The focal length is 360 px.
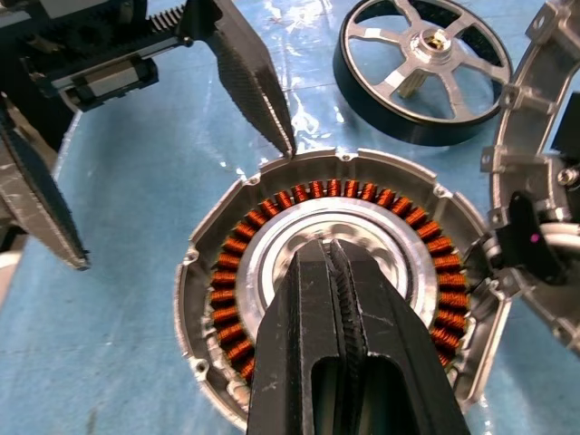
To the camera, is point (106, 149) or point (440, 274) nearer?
point (440, 274)

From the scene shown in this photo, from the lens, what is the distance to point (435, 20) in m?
0.189

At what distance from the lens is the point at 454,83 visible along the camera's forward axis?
16.0 cm

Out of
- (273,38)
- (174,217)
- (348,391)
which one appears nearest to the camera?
(348,391)

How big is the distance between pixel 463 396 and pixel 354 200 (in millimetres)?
64

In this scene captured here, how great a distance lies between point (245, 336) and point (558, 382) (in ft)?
0.376

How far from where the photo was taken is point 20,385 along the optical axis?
0.472 feet

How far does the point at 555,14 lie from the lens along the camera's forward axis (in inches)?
3.36

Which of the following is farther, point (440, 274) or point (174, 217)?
point (174, 217)

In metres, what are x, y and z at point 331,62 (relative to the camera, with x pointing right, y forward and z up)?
(0.027, 0.217, 0.095)

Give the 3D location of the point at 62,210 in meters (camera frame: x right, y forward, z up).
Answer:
(-0.066, 0.105, 0.003)

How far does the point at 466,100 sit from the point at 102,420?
8.74 inches

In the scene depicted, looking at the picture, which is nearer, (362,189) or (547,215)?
(547,215)

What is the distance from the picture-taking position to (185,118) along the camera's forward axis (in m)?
0.210

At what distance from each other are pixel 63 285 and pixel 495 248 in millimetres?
175

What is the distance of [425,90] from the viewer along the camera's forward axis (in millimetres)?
189

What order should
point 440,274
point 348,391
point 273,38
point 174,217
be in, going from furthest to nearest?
point 273,38
point 174,217
point 440,274
point 348,391

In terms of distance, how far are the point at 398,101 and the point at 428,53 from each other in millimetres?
29

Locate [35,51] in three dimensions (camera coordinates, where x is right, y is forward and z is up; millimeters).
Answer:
(-80, 113, 54)

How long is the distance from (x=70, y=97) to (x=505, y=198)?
14.6 centimetres

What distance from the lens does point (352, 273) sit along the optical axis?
6.9cm

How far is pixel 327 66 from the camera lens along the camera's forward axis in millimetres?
216

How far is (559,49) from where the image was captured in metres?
0.087
